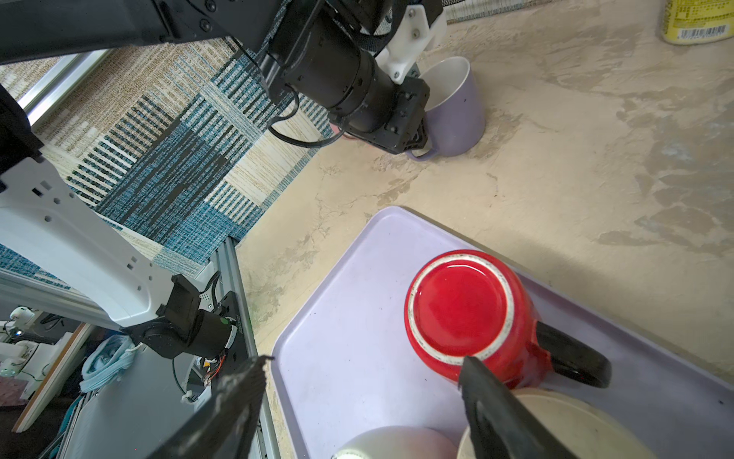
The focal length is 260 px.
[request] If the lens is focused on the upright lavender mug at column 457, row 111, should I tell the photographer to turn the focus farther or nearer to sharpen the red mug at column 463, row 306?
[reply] Nearer.
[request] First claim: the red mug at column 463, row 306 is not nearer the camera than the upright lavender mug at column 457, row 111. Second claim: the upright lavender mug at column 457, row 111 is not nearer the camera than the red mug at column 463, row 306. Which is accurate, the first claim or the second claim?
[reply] The second claim.
